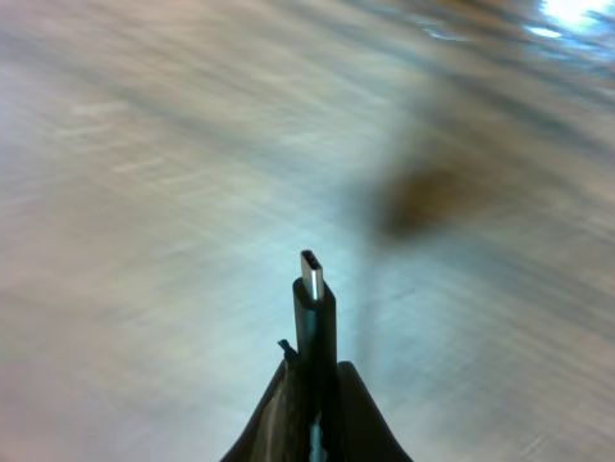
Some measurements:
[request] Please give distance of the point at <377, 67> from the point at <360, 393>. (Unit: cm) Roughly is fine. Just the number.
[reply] 7
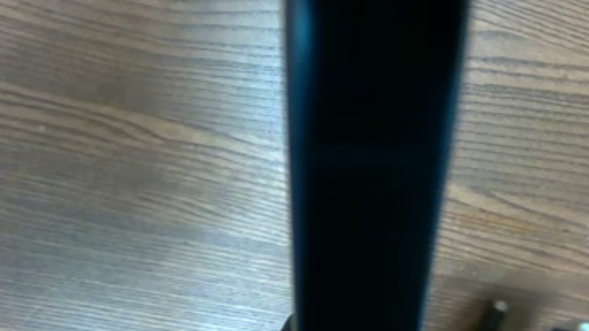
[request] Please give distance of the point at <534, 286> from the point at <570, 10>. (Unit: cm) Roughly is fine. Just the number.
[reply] 22
